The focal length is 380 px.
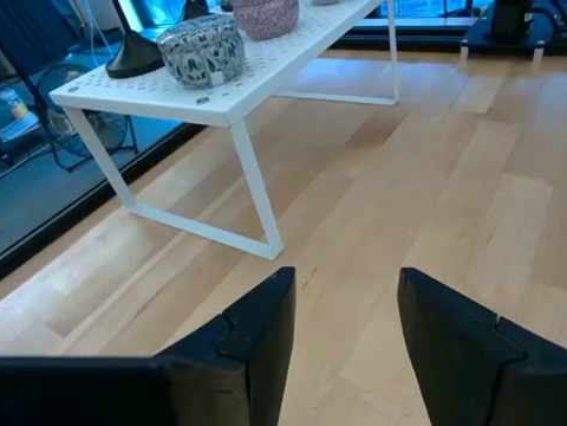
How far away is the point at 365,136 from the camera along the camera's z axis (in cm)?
48.9

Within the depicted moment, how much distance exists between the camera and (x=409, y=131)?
0.473 metres

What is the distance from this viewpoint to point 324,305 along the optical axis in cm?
31.1

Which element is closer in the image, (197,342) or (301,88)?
(197,342)

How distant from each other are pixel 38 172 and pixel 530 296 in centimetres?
292.8

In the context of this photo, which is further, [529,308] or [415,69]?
[415,69]

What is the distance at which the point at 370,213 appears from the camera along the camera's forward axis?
1.245 feet

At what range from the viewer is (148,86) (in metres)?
0.338

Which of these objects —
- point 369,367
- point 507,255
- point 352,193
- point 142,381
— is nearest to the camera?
point 142,381

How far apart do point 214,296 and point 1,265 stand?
0.262 m

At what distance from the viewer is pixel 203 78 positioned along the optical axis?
292mm

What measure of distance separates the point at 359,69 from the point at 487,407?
665mm

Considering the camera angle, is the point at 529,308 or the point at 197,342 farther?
the point at 529,308

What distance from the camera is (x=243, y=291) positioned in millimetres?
342

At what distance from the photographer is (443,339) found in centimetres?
7.4

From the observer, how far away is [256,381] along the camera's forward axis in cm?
6.4

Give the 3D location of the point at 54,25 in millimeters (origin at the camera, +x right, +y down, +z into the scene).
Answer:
(-1907, -1569, 3336)

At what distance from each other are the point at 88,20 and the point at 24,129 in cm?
142.2

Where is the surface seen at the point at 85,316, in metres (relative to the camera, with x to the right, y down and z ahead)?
(-0.182, 0.096, 0.364)

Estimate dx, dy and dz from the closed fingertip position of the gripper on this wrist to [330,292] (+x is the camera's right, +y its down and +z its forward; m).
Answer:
(0.022, 0.047, 0.210)

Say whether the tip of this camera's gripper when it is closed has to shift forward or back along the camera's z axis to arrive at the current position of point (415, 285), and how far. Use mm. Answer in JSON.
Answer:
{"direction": "back", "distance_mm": 19}

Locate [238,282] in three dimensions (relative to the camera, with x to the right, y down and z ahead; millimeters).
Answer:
(-41, 63, 352)

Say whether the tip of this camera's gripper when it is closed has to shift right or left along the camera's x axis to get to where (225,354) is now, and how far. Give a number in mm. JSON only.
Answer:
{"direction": "left", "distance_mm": 27}

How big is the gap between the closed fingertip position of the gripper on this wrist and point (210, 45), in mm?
231

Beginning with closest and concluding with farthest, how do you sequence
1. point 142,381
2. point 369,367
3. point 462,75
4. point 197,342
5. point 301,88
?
1. point 142,381
2. point 197,342
3. point 369,367
4. point 462,75
5. point 301,88

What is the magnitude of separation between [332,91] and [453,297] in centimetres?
57.3

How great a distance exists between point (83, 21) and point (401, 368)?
428.7 cm
